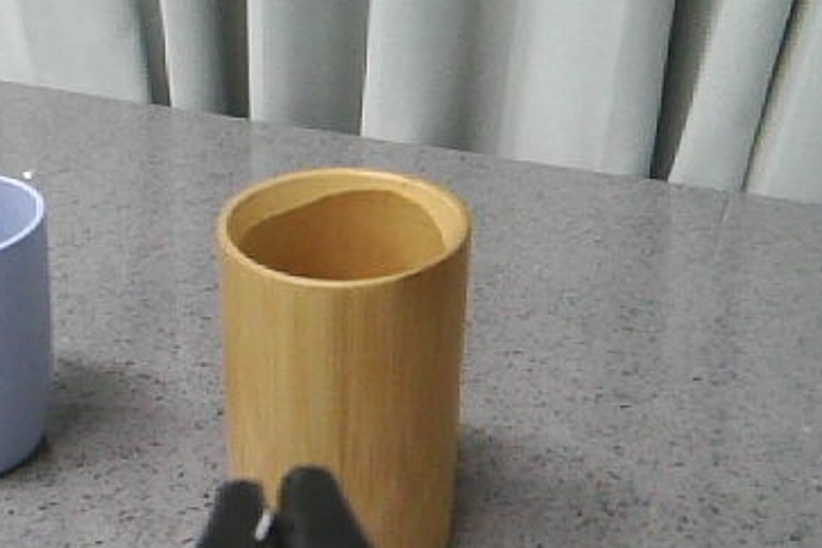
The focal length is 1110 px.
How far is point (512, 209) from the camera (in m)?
0.647
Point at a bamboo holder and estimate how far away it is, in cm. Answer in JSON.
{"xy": [345, 259], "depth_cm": 39.5}
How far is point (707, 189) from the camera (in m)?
0.666
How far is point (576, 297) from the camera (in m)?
0.558
